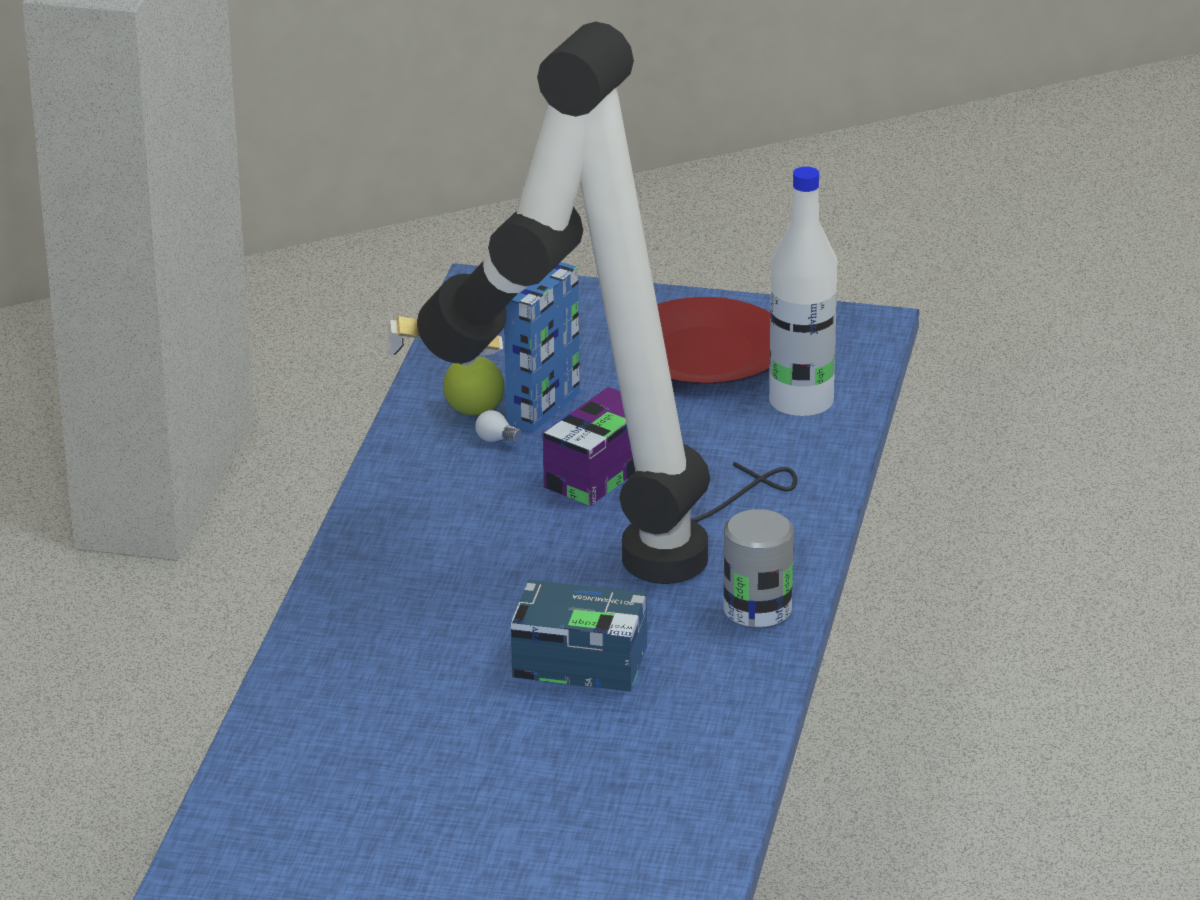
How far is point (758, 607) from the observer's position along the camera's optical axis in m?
4.228

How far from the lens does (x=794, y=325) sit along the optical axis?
455.6 cm

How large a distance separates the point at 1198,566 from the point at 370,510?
1955 mm

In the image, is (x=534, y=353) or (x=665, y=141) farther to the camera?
(x=665, y=141)

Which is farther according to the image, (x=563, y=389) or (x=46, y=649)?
(x=46, y=649)

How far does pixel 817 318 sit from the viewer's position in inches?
179.21

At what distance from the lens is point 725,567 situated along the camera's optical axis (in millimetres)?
4233

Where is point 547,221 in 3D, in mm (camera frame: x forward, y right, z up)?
(4125, -55, 239)

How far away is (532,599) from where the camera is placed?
4.172 metres

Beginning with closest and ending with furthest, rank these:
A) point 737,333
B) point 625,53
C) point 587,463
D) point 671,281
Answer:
point 625,53
point 587,463
point 737,333
point 671,281

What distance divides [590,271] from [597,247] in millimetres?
2653

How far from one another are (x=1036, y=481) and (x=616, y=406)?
73.04 inches

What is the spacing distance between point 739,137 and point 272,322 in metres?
1.012

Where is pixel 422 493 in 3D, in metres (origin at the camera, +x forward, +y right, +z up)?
(4.482, -0.201, -0.049)

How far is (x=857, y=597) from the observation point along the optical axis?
5952 mm

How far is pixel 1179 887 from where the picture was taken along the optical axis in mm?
5351

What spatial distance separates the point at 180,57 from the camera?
579.2 centimetres
